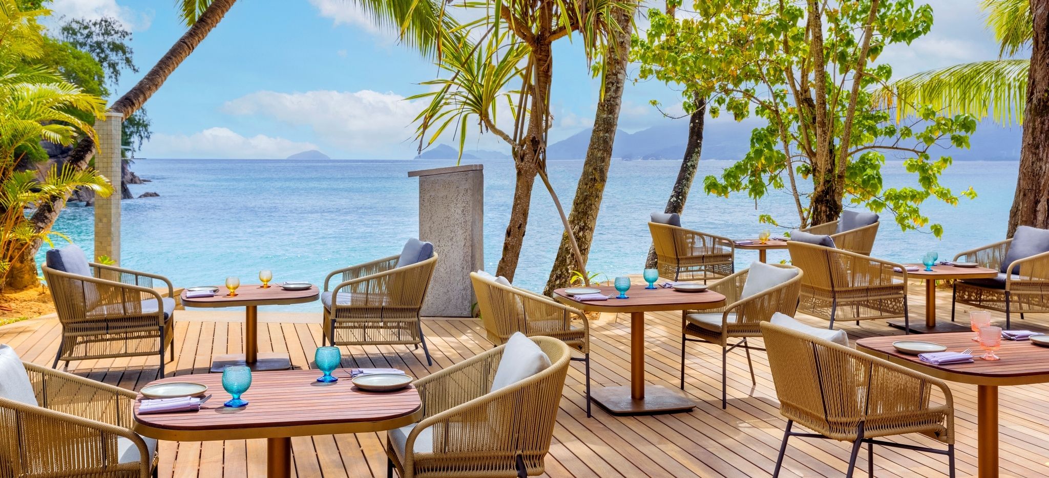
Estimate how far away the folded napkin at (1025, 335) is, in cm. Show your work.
Endpoints: (1001, 333), (1043, 333)
Physical span ~ 16.6 cm
Span in pixels = 1043 - 1001 = 42 px
Focal length ~ 800 px
Distance = focal length * physical span / span in pixels = 800 * 16.6 / 42 = 316.2 cm
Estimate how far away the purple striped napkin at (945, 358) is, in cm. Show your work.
Endpoints: (919, 359), (973, 356)
Physical span ~ 18.0 cm
Span in pixels = sqrt((973 - 919)**2 + (359 - 356)**2) = 54 px
Distance = focal length * physical span / span in pixels = 800 * 18.0 / 54 = 266.7 cm
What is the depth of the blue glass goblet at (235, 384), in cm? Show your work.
Endpoints: (236, 365), (236, 407)
Physical span ~ 11.9 cm
Span in pixels = 407 - 365 = 42 px
Distance = focal length * physical span / span in pixels = 800 * 11.9 / 42 = 226.7 cm
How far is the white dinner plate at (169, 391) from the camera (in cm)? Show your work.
Endpoints: (140, 391), (207, 388)
Physical span ~ 19.9 cm
Span in pixels = sqrt((207 - 140)**2 + (391 - 388)**2) = 67 px
Distance = focal length * physical span / span in pixels = 800 * 19.9 / 67 = 237.6 cm
